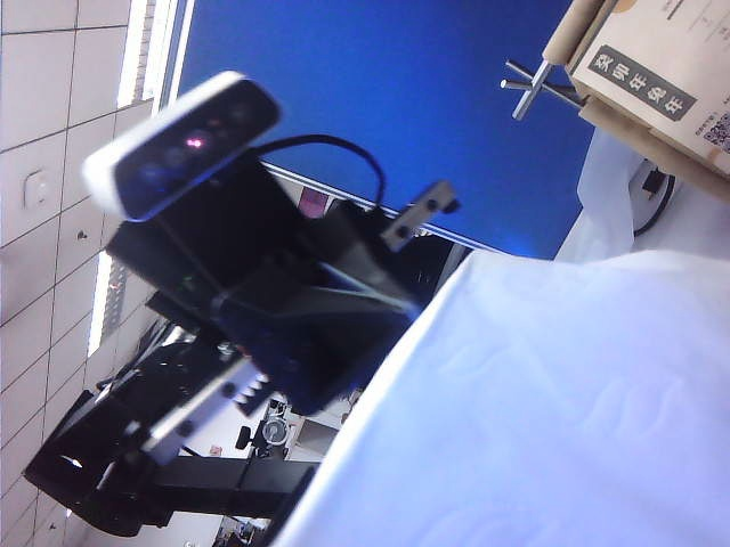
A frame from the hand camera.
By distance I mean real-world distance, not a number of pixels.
### Can you measure the spot at pixel 43,63 to the spot at pixel 54,339? Roughly is fine.
207cm

### From the viewpoint of this shot, is the spot at pixel 400,152 under 20cm away?
no

### Of the spot at pixel 54,339 and the spot at pixel 638,247, which has the smaller depth?
the spot at pixel 638,247

### How far is the spot at pixel 695,46 from where the picture was taken? Roughly is fine.
27cm

